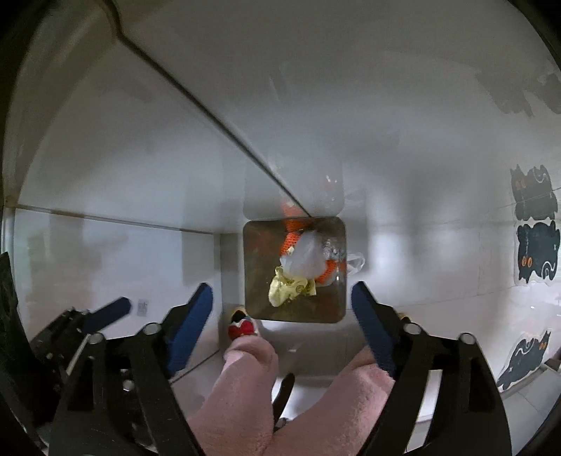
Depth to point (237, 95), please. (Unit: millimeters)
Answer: Its depth is about 68 mm.
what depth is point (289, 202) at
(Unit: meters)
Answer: Point (289, 202) sits about 0.265 m away.
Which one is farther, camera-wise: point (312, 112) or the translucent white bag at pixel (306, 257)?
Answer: That would be the translucent white bag at pixel (306, 257).
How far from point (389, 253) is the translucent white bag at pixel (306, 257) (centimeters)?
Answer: Around 34.8 cm.
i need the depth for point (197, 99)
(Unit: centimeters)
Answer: 6.8 cm or so.
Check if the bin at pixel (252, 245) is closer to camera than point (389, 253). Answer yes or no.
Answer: Yes
